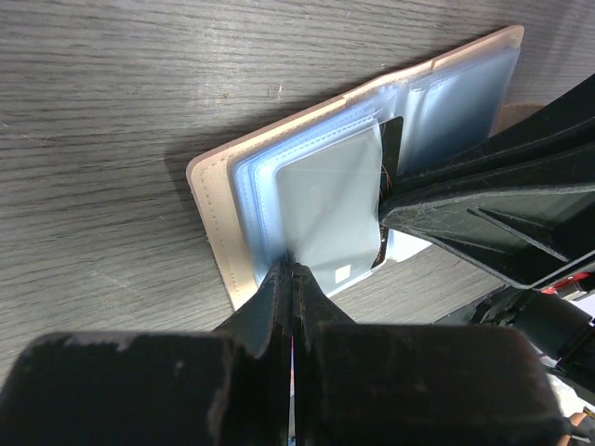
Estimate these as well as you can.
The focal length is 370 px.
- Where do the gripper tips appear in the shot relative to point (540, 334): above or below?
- Above
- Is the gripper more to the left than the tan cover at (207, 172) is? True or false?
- False
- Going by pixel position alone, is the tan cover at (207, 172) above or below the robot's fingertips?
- Above
